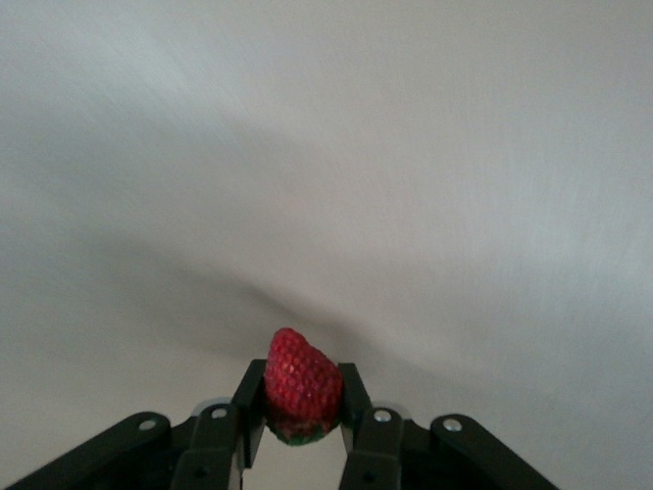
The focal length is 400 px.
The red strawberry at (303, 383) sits 13.1 cm from the camera.
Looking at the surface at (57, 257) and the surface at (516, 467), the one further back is the surface at (57, 257).
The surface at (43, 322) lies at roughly 19.0 cm from the camera.
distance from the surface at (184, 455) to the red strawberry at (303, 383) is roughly 4.7 cm
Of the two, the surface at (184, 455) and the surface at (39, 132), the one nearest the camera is the surface at (184, 455).
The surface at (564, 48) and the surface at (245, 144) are 13.7 cm apart.
